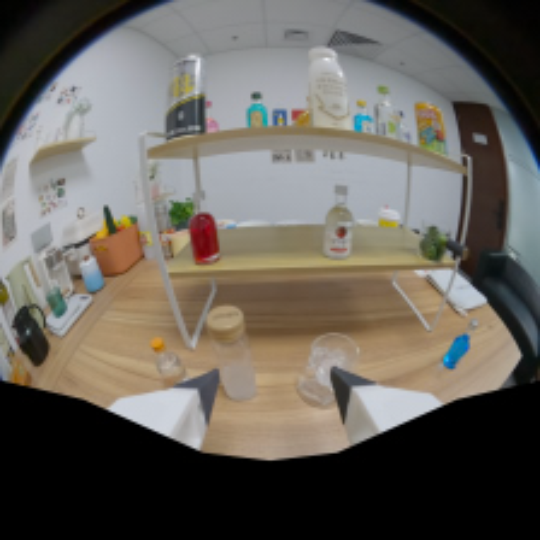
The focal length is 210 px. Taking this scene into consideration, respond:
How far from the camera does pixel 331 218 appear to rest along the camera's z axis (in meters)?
0.258

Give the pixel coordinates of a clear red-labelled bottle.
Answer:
(341,225)

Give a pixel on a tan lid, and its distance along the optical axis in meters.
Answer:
(225,321), 0.197 meters

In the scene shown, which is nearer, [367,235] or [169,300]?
[169,300]

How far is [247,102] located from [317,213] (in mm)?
1362

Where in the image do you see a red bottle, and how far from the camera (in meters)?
(206, 237), 0.265 meters

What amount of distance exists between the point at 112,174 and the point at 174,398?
53.29 inches

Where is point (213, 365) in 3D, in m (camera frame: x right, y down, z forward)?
(-0.094, 0.155, 0.315)

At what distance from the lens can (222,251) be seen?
1.063ft

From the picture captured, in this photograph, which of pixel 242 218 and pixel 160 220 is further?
pixel 242 218

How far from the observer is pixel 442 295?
1.425 ft

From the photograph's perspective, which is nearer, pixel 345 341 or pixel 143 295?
pixel 345 341

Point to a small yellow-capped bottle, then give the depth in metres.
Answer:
(162, 357), 0.235 metres

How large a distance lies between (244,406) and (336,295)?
0.328 metres

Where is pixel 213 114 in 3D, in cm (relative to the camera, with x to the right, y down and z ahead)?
(-55.6, -154.1, 157.6)

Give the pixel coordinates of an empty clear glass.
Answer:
[326, 367]

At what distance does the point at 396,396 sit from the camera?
0.230 feet

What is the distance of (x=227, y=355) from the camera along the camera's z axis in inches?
8.06

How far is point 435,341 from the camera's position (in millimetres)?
306

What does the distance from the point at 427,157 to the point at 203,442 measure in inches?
18.99

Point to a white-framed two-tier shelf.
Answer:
[290, 259]

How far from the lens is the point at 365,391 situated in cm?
8.2

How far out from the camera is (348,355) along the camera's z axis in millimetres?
248
